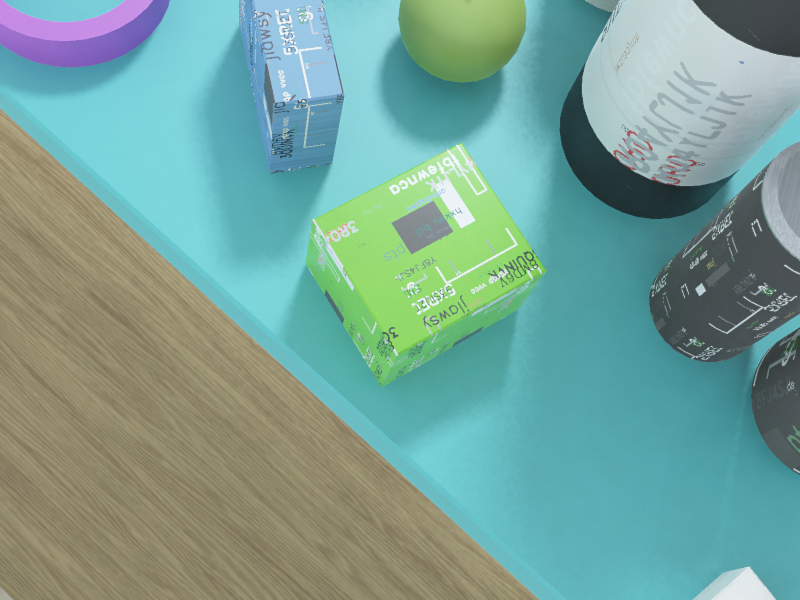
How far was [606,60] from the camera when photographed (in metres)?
0.503

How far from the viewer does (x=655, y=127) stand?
19.39 inches

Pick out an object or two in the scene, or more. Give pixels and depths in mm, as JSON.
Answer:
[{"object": "box", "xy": [421, 263], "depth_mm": 486}]

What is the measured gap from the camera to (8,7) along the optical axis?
53.2 cm

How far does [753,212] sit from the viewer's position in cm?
43.8

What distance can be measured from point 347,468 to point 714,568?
0.920 meters

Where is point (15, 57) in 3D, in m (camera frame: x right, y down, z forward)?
(-0.179, -0.113, 0.551)

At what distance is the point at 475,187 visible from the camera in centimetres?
50.0

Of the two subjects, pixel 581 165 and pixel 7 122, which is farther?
pixel 7 122

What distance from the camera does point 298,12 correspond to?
498mm

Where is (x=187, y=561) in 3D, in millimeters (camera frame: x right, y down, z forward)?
(-243, 300, 1356)

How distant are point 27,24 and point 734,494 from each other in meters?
0.380

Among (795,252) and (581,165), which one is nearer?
(795,252)

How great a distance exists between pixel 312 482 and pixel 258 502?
0.067 m

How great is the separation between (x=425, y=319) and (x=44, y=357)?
3.366 feet

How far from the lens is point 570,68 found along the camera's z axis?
0.588 metres

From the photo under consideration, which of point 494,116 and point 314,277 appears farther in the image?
point 494,116

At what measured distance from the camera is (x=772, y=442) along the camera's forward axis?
1.732 ft
